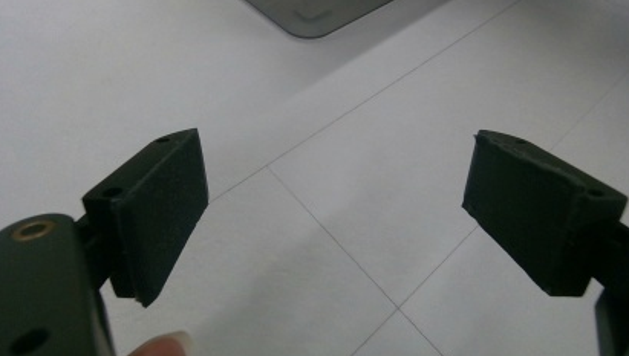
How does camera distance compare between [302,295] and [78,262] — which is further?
[302,295]

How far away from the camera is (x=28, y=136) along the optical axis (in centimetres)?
18.0

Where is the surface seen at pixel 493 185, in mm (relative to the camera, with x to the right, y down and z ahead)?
(47, 2, 88)

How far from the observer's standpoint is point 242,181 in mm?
170

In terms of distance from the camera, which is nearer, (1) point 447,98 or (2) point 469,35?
(1) point 447,98

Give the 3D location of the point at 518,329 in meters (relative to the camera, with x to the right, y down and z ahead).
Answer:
(0.084, 0.063, 0.136)

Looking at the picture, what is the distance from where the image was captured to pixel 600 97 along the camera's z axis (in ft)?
0.687

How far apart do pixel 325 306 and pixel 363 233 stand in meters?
0.038

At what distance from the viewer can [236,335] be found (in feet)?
0.433

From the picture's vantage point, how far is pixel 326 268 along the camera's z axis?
14.8 centimetres

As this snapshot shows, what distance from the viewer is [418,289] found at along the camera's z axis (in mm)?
144

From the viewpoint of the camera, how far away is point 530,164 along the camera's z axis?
0.075 m

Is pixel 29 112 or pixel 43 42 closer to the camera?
pixel 29 112

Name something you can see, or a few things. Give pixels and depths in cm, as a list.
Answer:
- white table (357,185): 17.0 cm

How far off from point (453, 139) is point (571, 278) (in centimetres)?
12.8

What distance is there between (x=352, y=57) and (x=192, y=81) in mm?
105

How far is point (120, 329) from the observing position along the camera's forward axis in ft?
0.432

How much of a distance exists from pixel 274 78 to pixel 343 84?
4.3 centimetres
